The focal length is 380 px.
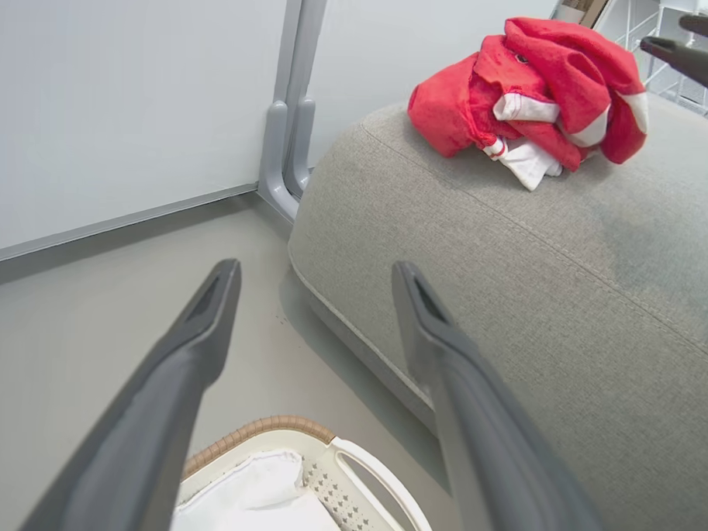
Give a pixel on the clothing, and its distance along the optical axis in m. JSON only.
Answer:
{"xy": [530, 87], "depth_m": 0.341}

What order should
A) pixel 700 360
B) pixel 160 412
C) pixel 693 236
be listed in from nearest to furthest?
pixel 160 412, pixel 700 360, pixel 693 236

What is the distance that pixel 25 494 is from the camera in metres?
0.339

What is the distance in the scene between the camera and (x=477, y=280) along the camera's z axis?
36.4 cm

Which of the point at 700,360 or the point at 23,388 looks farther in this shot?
the point at 23,388

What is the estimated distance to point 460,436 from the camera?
0.071 meters

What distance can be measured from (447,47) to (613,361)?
0.840 metres

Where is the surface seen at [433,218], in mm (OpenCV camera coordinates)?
(77, -46, 384)

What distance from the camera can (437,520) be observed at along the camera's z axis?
471mm

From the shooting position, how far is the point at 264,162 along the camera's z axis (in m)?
0.716

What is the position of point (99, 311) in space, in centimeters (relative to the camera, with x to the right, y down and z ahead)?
(-38.8, 6.9, 52.5)

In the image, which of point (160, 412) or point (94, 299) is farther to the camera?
point (94, 299)

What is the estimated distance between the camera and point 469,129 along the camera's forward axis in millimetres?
350

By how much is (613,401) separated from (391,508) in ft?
0.681

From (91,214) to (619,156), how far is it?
26.56 inches

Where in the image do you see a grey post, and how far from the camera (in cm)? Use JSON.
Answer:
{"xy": [289, 141], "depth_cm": 74.3}

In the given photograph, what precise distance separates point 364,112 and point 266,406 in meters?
0.653

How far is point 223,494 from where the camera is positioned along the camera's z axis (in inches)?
13.23

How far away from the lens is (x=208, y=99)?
22.20 inches
